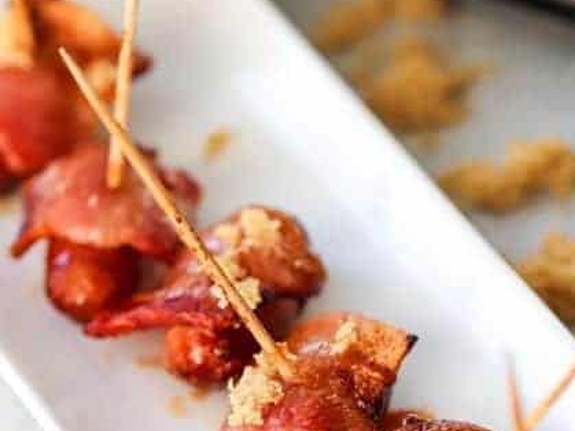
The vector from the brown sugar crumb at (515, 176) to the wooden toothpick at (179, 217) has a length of 91 millimetres.
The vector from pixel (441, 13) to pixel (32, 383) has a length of 132 millimetres.
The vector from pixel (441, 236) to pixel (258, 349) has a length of 36 millimetres.
